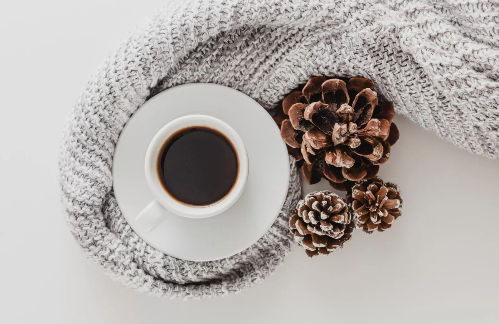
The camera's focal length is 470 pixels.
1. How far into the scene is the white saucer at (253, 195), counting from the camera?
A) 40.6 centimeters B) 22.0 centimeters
A
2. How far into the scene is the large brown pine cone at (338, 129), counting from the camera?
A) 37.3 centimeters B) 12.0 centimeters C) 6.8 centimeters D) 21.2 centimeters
A
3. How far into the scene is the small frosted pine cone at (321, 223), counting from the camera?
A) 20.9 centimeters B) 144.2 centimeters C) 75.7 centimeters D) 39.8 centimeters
D
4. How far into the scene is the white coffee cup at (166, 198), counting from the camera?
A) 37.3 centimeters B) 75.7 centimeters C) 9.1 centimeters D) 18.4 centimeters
A
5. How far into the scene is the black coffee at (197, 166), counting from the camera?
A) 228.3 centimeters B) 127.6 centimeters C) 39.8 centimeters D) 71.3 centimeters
C
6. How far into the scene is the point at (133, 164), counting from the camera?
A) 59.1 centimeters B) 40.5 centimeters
B
